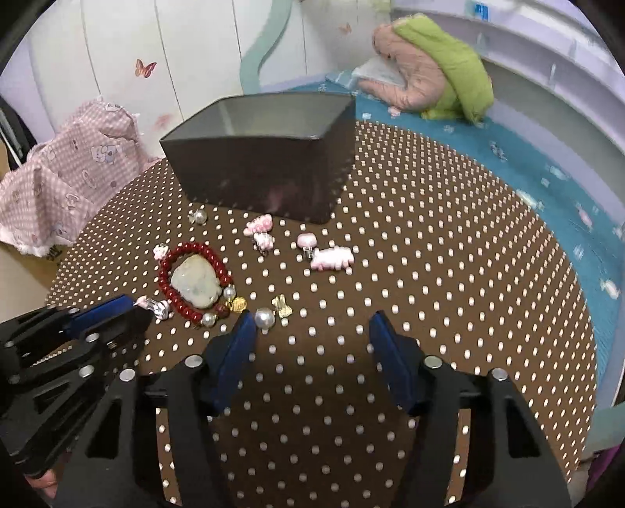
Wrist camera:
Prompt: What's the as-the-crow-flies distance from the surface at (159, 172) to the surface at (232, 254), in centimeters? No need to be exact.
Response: Just about 20cm.

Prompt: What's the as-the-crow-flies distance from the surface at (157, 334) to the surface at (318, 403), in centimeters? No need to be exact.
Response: Just about 11cm.

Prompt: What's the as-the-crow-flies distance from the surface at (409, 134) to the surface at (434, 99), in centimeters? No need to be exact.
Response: Just about 91cm.

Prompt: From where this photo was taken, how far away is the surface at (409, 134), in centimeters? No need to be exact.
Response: Maybe 25cm.

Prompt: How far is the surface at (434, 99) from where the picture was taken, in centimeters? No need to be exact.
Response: It's roughly 82cm from the lens.

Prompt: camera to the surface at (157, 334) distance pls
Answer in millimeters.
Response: Somewhere near 130mm.

